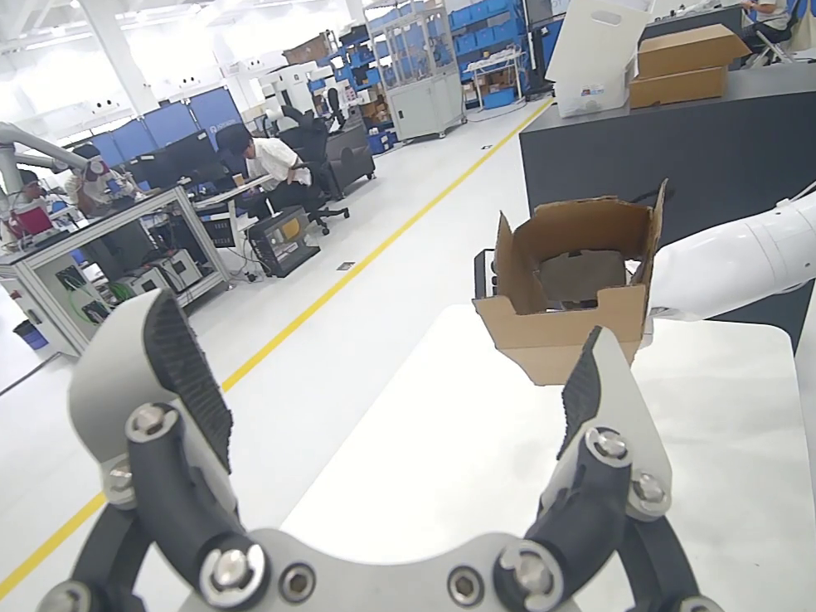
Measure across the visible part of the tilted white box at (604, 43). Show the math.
True span ~ 20.9 cm
Edges: (561, 29), (637, 54)
Apparent span = sqrt((637 - 561)**2 + (54 - 29)**2) = 80 px
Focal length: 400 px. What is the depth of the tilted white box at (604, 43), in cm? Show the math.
Depth = focal length * true span / apparent span = 400 * 20.9 / 80 = 104.5 cm
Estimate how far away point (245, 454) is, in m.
1.666
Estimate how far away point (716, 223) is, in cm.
101.5
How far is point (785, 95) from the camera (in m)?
0.790
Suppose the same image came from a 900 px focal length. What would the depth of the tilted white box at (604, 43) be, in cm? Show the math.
Depth = focal length * true span / apparent span = 900 * 20.9 / 80 = 235.1 cm
